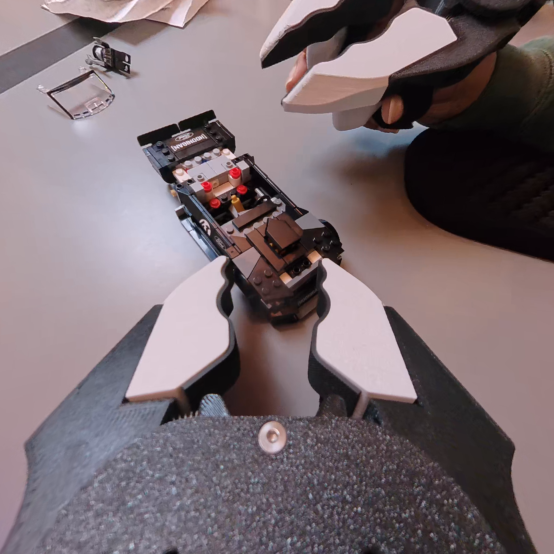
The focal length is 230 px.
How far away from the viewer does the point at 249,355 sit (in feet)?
0.47

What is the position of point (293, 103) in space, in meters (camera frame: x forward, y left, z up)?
(0.129, -0.009, 0.097)

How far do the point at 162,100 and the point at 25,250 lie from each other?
18.4 cm

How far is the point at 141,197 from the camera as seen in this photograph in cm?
18.4

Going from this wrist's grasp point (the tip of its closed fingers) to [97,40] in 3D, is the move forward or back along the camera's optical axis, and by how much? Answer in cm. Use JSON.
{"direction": "forward", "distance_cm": 8.2}

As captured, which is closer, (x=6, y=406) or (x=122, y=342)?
(x=122, y=342)

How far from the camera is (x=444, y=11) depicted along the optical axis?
124 mm

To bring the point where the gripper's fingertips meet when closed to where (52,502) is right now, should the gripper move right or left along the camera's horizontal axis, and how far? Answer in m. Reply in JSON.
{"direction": "left", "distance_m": 0.040}

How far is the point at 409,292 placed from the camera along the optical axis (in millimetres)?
172

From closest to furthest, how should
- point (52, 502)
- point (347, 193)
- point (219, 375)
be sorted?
point (52, 502)
point (219, 375)
point (347, 193)

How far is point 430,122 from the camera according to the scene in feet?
0.67

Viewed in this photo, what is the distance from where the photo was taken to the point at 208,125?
18.3cm

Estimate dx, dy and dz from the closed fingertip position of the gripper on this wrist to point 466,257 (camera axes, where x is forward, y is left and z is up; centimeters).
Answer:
(4.7, -15.7, 0.6)

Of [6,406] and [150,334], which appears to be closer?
[150,334]

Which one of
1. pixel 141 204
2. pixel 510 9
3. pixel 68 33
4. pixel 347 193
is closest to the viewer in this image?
pixel 510 9

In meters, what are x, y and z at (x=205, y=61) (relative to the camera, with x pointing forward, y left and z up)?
(0.268, 0.082, 0.248)

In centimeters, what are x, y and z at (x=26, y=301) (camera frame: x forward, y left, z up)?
(14.4, 15.4, -1.5)

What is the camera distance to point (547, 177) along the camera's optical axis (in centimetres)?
21.0

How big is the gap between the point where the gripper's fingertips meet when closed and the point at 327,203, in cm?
8.9

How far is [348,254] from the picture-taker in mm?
181

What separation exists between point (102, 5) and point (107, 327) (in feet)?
1.26

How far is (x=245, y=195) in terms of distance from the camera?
0.571 ft

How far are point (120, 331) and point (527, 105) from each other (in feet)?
1.14

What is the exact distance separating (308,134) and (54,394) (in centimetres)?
27.9

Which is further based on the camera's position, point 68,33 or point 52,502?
point 68,33

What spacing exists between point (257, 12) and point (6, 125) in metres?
0.34
